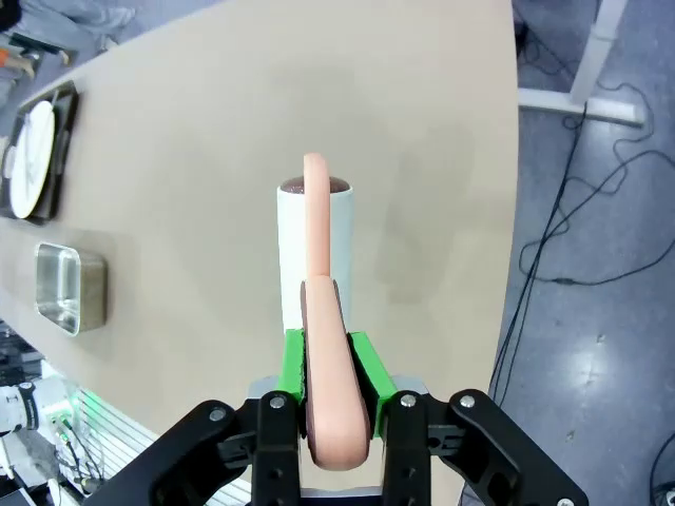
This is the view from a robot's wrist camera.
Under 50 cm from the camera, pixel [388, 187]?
Yes.
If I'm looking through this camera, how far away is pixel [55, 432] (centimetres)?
73.3 cm.
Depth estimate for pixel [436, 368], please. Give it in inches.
12.4 in.
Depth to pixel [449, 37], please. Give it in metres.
0.307 m.
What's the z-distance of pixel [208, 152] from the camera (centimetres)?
41.5 cm.
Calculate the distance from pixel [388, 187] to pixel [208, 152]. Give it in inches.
8.7 in.
